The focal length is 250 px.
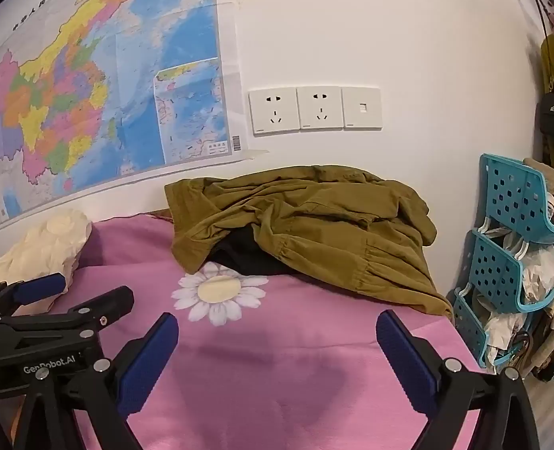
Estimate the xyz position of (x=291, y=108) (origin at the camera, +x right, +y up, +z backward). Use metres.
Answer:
(0.027, 0.220, -0.425)

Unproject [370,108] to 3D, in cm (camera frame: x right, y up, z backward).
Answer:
(18.7, 23.7, -43.0)

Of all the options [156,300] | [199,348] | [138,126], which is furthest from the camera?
[138,126]

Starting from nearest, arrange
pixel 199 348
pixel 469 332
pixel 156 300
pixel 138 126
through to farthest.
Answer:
pixel 199 348 → pixel 156 300 → pixel 138 126 → pixel 469 332

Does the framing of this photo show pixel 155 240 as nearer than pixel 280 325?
No

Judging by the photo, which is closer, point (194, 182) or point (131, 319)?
point (131, 319)

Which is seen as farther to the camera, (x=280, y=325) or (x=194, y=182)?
(x=194, y=182)

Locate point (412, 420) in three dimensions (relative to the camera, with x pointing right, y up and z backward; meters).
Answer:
(0.115, -0.160, -0.132)

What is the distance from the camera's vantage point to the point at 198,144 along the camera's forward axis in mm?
441

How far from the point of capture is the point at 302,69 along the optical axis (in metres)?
0.395

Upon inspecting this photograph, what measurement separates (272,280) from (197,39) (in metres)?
0.452

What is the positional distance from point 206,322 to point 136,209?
0.347m

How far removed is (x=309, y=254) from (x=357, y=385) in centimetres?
15.7

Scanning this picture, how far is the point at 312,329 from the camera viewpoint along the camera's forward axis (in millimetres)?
243

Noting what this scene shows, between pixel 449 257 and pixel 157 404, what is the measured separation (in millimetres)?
754

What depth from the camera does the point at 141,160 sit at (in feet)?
1.439

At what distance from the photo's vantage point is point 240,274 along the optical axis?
0.340 m

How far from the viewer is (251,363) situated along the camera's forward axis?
21.0cm

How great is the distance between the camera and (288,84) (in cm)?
40.7

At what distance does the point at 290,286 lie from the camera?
0.305 m

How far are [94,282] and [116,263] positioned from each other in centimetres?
11.5

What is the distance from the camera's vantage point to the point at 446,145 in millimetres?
464

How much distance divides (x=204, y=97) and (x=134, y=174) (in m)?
0.215
